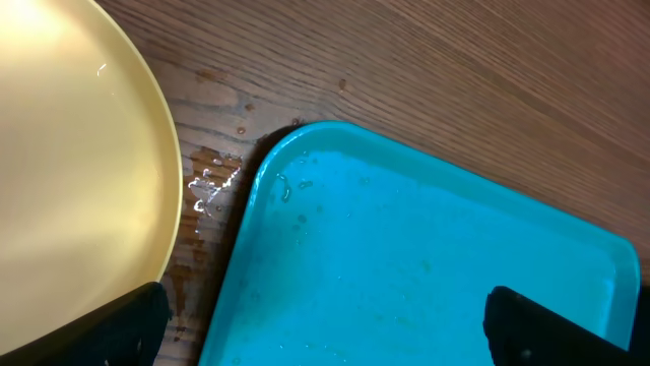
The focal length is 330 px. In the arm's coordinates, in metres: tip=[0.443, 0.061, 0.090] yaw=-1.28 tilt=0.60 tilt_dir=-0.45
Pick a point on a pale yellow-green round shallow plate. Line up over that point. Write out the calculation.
Pale yellow-green round shallow plate: pixel (71, 153)
Where the gripper would land: (253, 241)
Error right in the picture ≈ -0.081 m
Error up in the picture ≈ 0.046 m
Picture right, in the arm's axes = (cos(yaw), sin(yaw)) = (cos(-1.28), sin(-1.28)) = (0.287, -0.958)
Picture up, in the arm's axes = (-sin(yaw), cos(yaw)) = (0.958, 0.287)
Move = error right × picture right + error up × picture up = -0.081 × (0.287, -0.958) + 0.046 × (0.958, 0.287) = (0.021, 0.091) m
Goal = tip + move = (0.443, 0.061) + (0.021, 0.091) = (0.464, 0.152) m
Distance to move = √(0.021² + 0.091²) = 0.093 m
Lined up to begin with (within 0.02 m)? 0.093 ≥ 0.02, so no
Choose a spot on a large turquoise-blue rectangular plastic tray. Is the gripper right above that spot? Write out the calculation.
Large turquoise-blue rectangular plastic tray: pixel (406, 264)
Where the gripper would land: (253, 241)
Error right in the picture ≈ 0.108 m
Error up in the picture ≈ -0.025 m
Picture right, in the arm's axes = (cos(yaw), sin(yaw)) = (cos(-1.28), sin(-1.28)) = (0.287, -0.958)
Picture up, in the arm's axes = (-sin(yaw), cos(yaw)) = (0.958, 0.287)
Move = error right × picture right + error up × picture up = 0.108 × (0.287, -0.958) + (-0.025) × (0.958, 0.287) = (0.007, -0.111) m
Goal = tip + move = (0.443, 0.061) + (0.007, -0.111) = (0.450, -0.050) m
Distance to move = √(0.007² + (-0.111)²) = 0.111 m
Lined up (within 0.02 m)? 0.111 ≥ 0.02, so no
